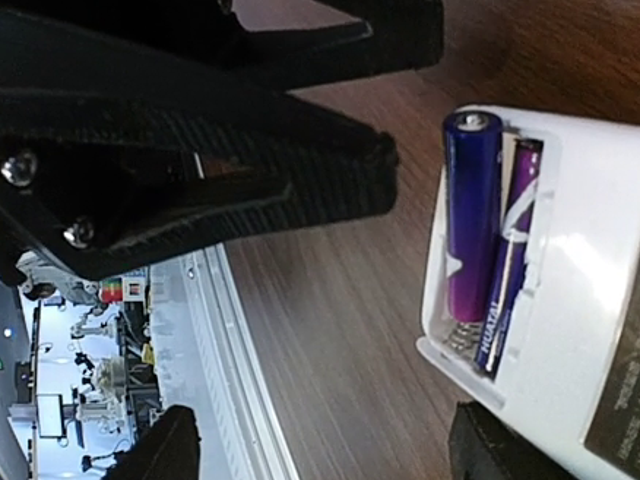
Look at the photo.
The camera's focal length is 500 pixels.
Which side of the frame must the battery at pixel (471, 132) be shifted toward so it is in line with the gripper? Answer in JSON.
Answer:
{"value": "left"}
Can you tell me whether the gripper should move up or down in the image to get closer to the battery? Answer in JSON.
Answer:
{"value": "up"}
